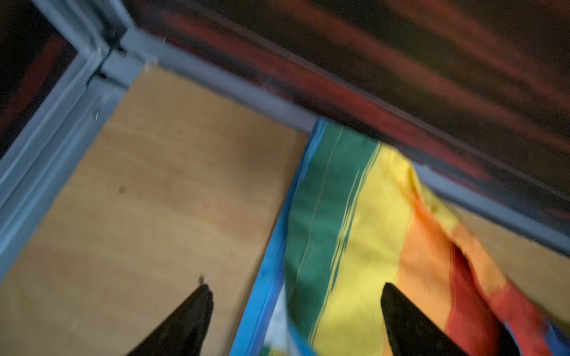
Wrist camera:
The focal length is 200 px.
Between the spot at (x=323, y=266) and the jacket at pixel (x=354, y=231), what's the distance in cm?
about 3.9 centimeters

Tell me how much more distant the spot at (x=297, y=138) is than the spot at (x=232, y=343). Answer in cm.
about 5.3 centimeters

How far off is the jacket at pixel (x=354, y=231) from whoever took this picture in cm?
about 17.4 centimeters

